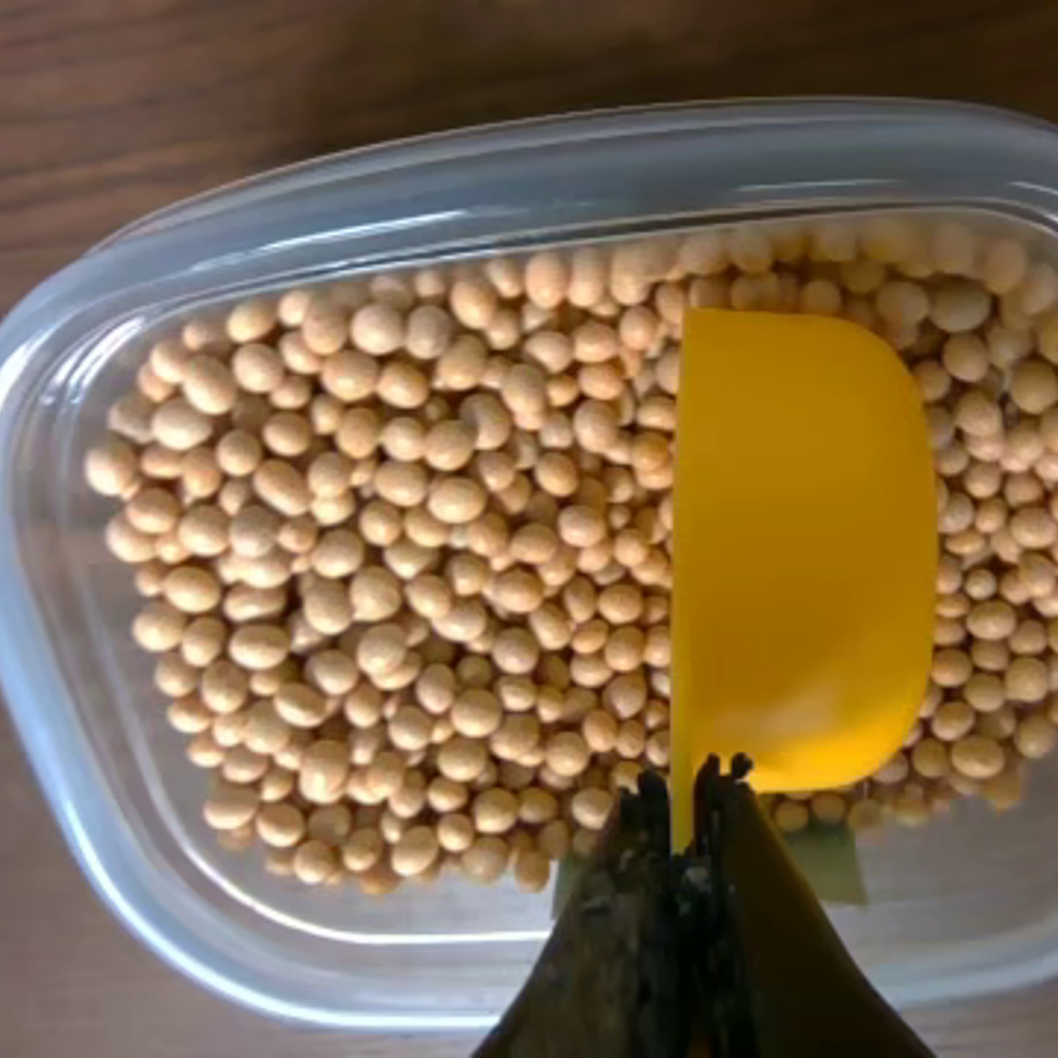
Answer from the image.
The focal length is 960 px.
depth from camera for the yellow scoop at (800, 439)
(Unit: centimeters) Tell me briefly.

The camera sees the yellow scoop at (800, 439) at a depth of 11 cm.

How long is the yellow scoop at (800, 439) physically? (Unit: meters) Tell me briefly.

Judging from the image, the yellow scoop at (800, 439) is about 0.06 m long.

